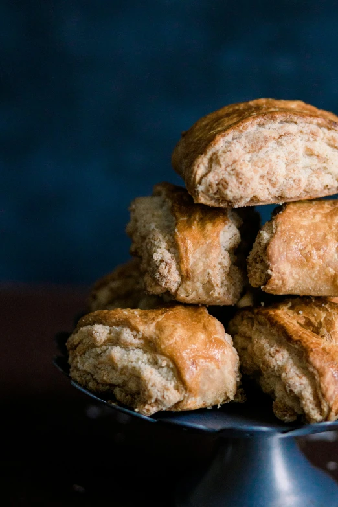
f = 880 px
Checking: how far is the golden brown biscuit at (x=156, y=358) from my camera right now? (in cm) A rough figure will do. approximately 30 cm
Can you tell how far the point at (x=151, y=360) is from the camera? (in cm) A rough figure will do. approximately 30 cm
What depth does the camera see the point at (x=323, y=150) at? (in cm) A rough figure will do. approximately 31 cm
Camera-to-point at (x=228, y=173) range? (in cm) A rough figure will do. approximately 30 cm
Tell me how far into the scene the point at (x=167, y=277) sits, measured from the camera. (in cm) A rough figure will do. approximately 31 cm
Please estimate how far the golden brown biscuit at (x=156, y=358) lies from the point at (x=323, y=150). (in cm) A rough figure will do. approximately 9 cm
